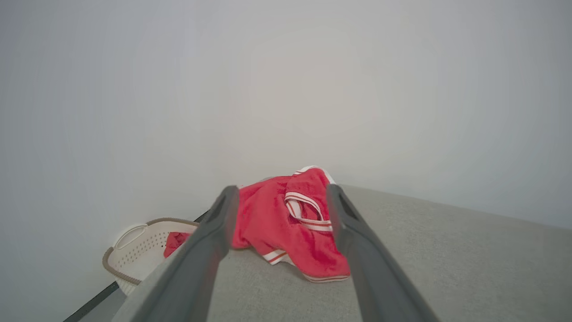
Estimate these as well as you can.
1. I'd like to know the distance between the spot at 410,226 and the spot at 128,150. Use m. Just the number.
0.735
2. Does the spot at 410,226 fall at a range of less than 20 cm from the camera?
no
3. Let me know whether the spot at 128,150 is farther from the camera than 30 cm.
yes
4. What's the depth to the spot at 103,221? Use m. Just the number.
0.586
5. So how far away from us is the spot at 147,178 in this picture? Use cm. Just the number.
69.5
